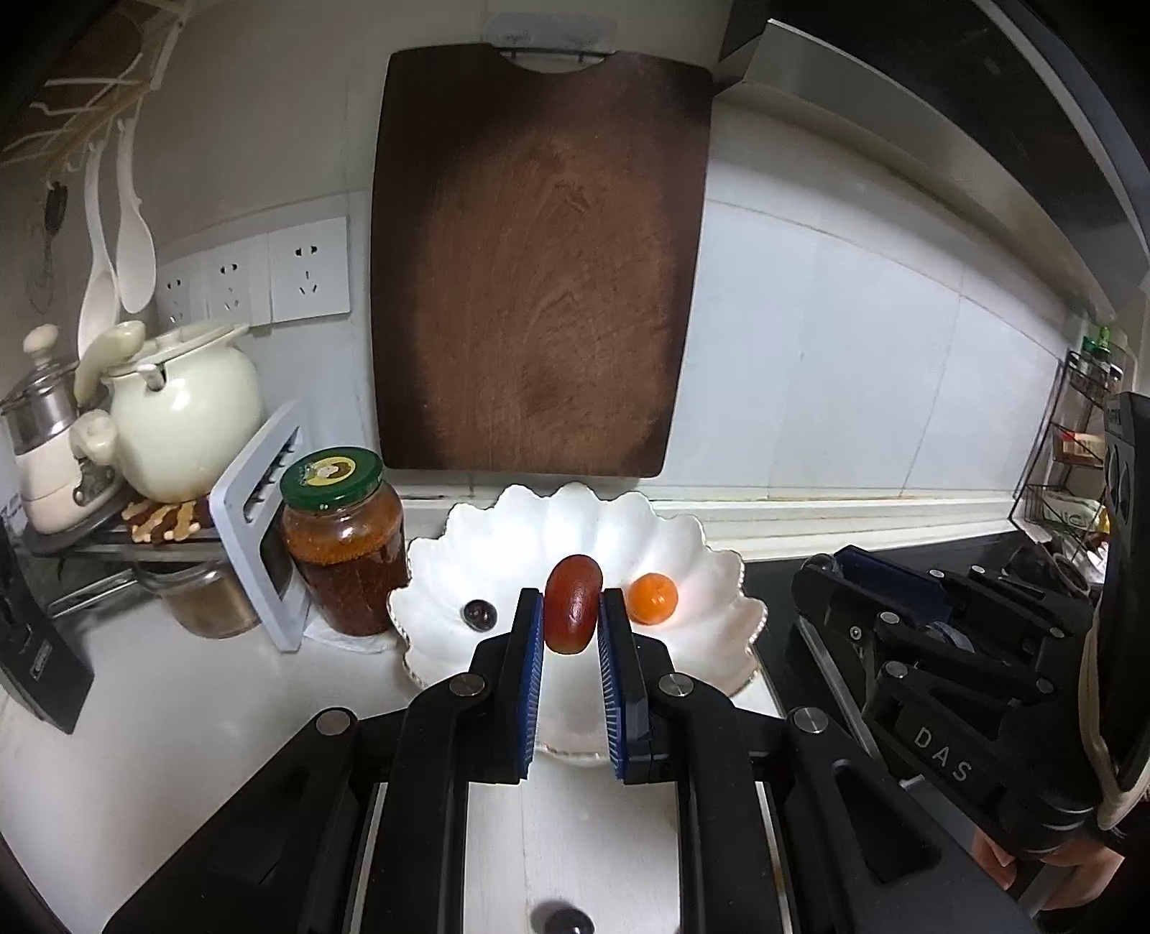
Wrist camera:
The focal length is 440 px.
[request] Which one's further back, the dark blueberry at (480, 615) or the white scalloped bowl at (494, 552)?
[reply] the white scalloped bowl
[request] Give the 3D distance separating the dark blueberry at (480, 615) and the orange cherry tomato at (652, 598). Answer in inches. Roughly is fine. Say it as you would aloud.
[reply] six inches
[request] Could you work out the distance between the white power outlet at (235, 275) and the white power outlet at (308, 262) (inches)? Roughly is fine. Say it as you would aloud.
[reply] three inches
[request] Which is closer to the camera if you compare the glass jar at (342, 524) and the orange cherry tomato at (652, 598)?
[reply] the glass jar
